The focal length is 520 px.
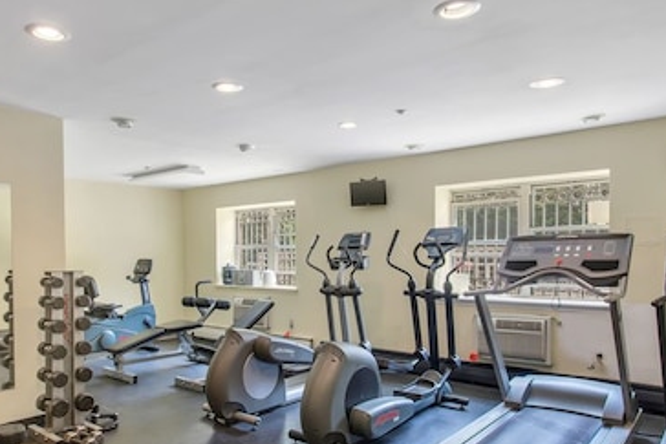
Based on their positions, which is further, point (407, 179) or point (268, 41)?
point (407, 179)

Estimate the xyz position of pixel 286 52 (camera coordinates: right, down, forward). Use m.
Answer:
(-0.28, -0.92, 2.93)

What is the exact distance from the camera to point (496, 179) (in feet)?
18.4

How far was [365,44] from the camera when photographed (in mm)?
2890

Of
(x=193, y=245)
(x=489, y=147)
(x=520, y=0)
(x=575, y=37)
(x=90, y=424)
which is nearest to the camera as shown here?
(x=520, y=0)

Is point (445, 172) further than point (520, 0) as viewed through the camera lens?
Yes

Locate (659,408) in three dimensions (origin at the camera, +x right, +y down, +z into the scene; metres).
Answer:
(2.62, 1.54, 4.51)

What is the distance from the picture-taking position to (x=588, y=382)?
167 inches

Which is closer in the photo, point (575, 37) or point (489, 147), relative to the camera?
point (575, 37)

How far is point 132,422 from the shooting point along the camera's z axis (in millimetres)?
3950

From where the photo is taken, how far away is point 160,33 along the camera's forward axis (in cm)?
260

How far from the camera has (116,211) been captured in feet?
25.3

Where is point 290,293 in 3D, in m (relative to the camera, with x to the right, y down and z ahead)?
(-0.63, 1.01, 7.18)

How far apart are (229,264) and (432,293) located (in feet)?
13.6

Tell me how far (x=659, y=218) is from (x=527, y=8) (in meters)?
2.97

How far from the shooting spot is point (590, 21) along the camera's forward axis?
2753mm

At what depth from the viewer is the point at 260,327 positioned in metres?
7.37

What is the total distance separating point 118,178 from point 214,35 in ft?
17.3

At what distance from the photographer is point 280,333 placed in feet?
23.4

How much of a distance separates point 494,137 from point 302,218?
269 cm

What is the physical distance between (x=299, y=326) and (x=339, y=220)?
5.19ft

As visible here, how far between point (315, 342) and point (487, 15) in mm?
5078

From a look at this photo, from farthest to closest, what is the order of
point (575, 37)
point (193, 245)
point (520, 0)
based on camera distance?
point (193, 245) > point (575, 37) > point (520, 0)
